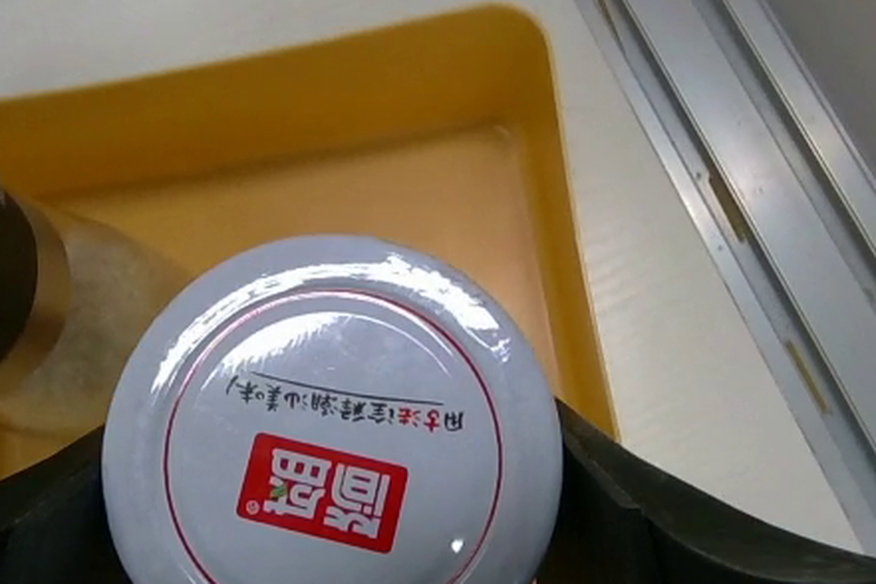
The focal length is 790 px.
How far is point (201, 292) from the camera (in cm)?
10.5
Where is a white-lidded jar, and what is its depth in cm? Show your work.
Location: (332, 447)
Edge pixels: (104, 467), (561, 467)
Size in pixels = 561 − 104 = 457 px
Real size ≈ 5.9 cm
Distance = focal length × real size ÷ size in pixels = 790 × 5.9 ÷ 457 = 10.2 cm
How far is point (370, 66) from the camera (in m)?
0.217
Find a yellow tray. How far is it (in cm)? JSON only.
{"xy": [412, 132], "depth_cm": 25.1}
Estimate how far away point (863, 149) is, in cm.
24.7
